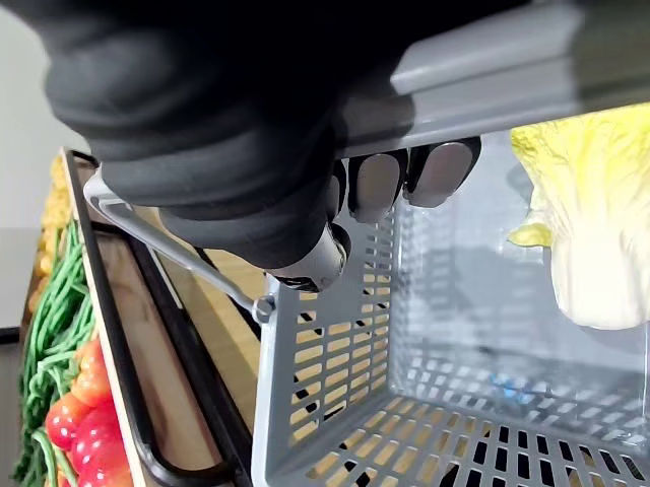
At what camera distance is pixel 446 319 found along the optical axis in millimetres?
311

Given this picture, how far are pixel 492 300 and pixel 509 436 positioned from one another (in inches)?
4.46

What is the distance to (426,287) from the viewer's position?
0.320 metres

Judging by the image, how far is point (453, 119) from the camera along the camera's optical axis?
0.066 meters

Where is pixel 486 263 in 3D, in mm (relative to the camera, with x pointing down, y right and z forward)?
(8, 161, 289)

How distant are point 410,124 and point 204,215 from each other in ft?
0.167

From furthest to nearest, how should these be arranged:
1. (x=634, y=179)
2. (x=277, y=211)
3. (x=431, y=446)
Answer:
(x=431, y=446) → (x=634, y=179) → (x=277, y=211)

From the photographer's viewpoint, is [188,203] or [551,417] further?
[551,417]

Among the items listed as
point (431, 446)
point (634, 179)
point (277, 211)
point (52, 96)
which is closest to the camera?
point (52, 96)

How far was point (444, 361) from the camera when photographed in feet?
1.013

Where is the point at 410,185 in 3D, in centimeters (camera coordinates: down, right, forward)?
(-2.2, 3.0, 9.8)

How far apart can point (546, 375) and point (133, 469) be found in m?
0.387

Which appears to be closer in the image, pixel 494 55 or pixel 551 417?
pixel 494 55

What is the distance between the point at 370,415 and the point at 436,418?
57 millimetres

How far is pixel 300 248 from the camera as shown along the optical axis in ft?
0.271

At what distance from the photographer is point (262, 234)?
0.236ft

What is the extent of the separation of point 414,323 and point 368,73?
0.302 m

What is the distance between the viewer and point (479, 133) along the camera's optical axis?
69mm

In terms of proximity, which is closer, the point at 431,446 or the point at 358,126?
the point at 358,126

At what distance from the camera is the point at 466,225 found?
298 millimetres

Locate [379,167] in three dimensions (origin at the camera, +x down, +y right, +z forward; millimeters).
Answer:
(-25, 18, 88)

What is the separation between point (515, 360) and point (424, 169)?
0.270 m

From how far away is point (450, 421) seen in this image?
0.853ft
